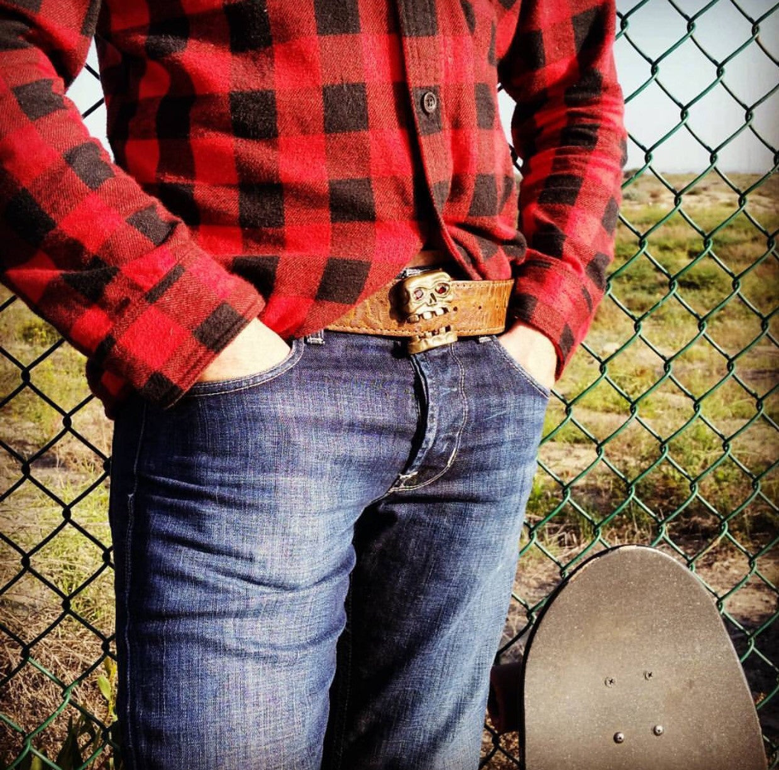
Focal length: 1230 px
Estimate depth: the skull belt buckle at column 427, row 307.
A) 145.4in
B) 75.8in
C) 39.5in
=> C) 39.5in
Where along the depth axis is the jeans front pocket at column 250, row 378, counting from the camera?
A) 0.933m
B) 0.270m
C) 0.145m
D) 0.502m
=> A) 0.933m
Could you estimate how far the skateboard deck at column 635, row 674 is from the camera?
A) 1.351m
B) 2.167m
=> A) 1.351m
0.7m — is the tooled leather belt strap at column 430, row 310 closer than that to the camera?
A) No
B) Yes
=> A) No
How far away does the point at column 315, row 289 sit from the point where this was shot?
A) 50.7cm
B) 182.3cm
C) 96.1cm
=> C) 96.1cm
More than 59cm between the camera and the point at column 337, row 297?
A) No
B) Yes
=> B) Yes
